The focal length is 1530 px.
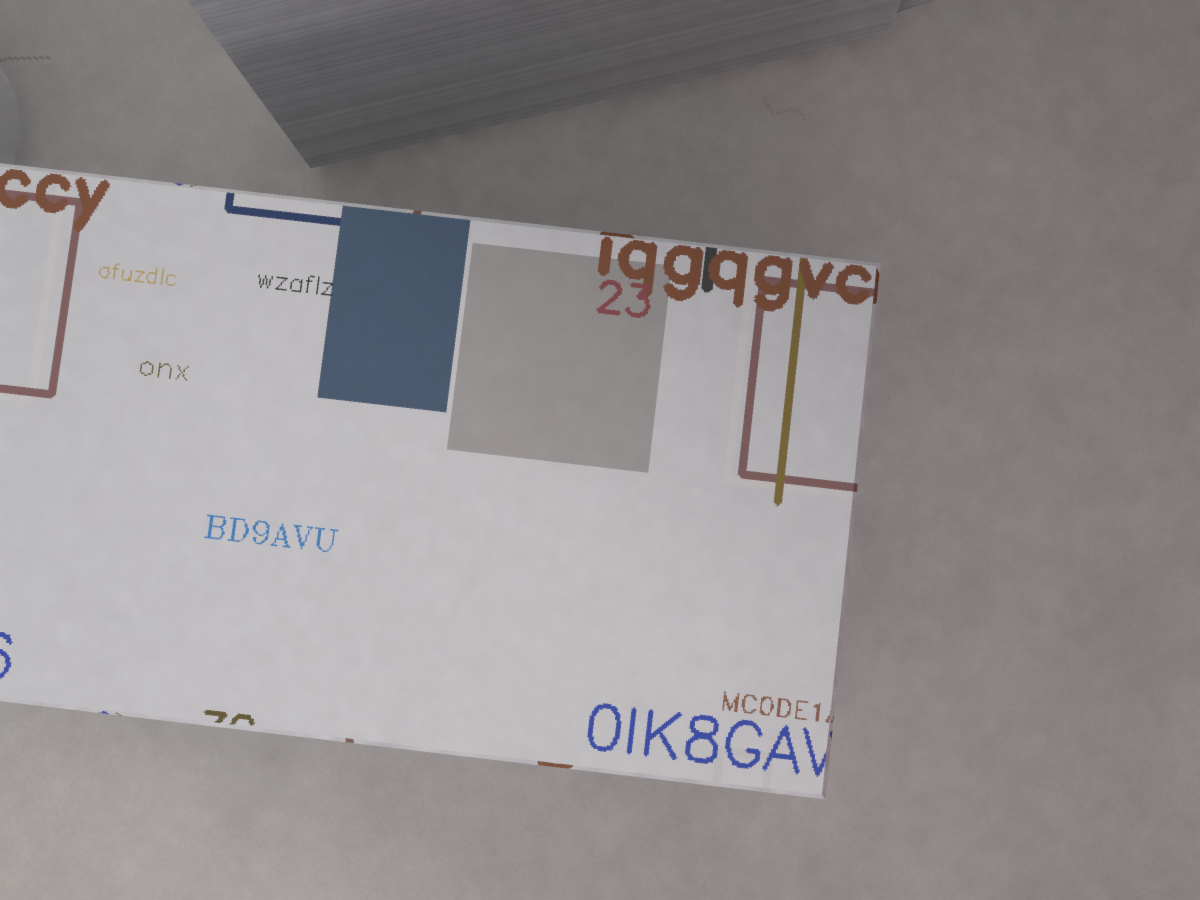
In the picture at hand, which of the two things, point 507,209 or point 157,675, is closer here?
point 157,675

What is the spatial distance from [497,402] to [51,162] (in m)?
0.161

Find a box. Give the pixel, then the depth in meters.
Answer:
(427, 478), 0.269 meters

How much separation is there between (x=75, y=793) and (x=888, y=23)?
0.261 metres

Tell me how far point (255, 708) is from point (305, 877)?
0.103 m

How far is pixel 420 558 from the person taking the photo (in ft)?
0.879

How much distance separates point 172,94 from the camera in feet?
1.209

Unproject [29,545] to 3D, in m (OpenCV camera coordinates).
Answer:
(-0.100, 0.017, 0.268)

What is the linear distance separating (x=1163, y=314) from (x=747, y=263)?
0.462 ft

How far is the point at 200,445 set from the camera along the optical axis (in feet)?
0.885

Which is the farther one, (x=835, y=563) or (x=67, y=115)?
(x=67, y=115)

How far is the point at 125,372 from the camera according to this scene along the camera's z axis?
27.1cm

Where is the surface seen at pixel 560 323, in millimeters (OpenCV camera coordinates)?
(-7, -22, 271)

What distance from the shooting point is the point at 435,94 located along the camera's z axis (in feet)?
1.093

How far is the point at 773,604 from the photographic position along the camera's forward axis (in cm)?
26.7

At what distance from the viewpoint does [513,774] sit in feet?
1.164

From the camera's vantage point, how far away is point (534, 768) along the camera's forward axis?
0.355 m
